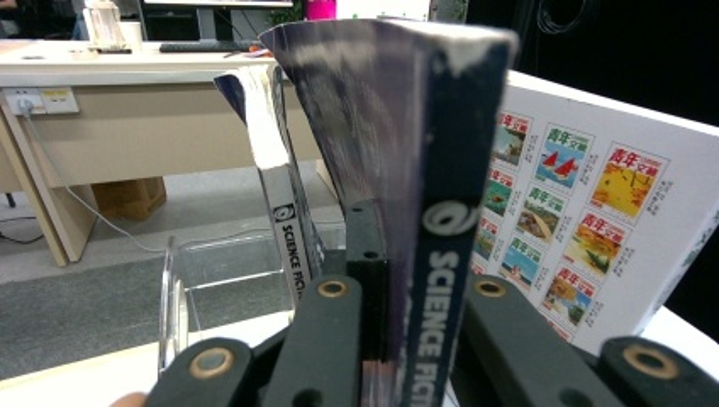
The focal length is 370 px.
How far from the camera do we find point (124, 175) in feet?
4.370

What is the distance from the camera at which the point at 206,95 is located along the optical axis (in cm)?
128.7

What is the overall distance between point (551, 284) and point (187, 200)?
1.924 metres

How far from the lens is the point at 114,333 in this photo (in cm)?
114.5

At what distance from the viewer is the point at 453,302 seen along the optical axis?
53mm

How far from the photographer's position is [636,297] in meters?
0.178

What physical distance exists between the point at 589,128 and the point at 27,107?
1.486 m

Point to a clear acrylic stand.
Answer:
[224, 280]

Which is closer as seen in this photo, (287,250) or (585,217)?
(287,250)

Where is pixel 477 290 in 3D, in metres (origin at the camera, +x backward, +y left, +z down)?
(-0.072, -0.024, 0.017)

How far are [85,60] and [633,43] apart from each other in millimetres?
1626

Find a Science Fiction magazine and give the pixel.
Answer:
[424,170]

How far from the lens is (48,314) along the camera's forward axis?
3.908 feet

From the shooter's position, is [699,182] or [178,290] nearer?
[699,182]

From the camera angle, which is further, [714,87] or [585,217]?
[714,87]

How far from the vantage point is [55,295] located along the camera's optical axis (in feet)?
4.132

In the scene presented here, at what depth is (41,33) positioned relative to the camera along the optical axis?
151.66 inches

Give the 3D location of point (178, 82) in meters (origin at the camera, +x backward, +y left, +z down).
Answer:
(-1.227, 0.600, -0.408)

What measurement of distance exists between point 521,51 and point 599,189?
1.243 m
